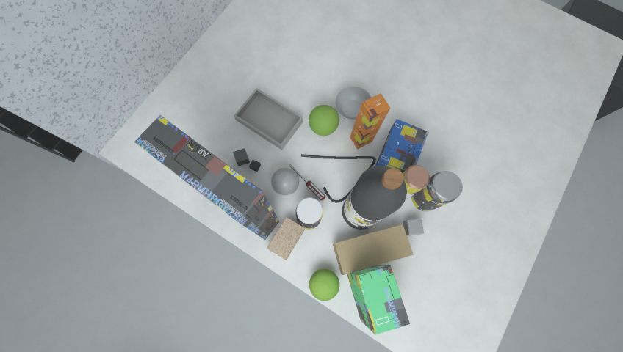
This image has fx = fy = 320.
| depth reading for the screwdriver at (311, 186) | 0.783 m |
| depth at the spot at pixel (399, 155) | 0.769 m |
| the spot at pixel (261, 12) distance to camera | 0.939 m |
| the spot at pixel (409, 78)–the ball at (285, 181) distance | 0.463 m |
